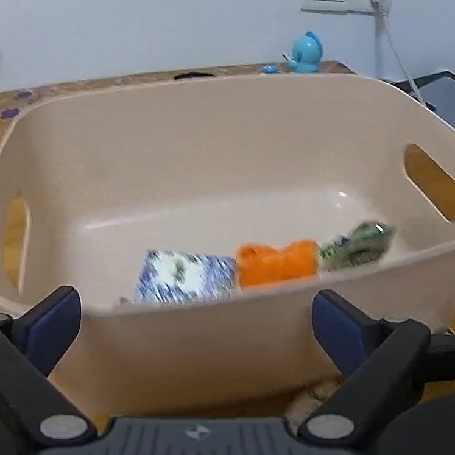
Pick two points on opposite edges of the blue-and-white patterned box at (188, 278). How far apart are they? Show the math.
Physical span ≈ 6.5 cm
Opposite edges: (139, 276), (235, 280)
Span in the image = √((235 − 139)² + (280 − 276)²) = 96 px
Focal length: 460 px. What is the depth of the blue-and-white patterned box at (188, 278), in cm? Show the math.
Depth = focal length × physical span ÷ span in the image = 460 × 6.5 ÷ 96 = 31.1 cm
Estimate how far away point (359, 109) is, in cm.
36.0
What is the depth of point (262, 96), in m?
0.349
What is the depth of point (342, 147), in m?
0.380
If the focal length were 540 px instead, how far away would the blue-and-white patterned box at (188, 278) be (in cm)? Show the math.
Depth = focal length × physical span ÷ span in the image = 540 × 6.5 ÷ 96 = 36.6 cm
